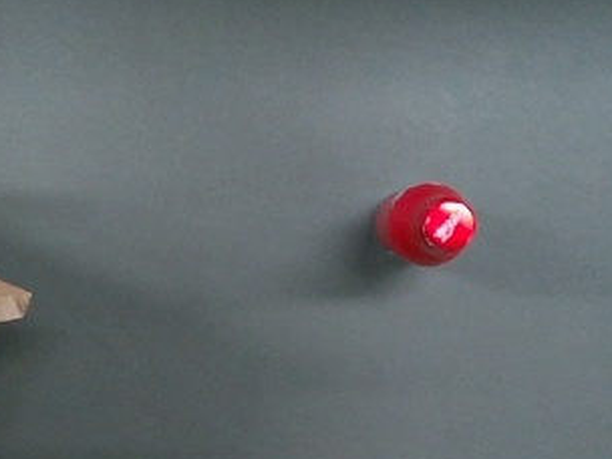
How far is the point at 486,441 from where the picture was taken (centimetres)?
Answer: About 59.9 centimetres
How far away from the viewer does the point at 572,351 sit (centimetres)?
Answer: About 60.0 centimetres
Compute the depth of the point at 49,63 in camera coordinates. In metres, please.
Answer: About 0.591 metres
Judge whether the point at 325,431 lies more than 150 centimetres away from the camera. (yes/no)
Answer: No
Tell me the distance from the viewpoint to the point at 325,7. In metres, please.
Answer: About 0.596 metres
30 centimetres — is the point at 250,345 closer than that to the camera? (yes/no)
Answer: No
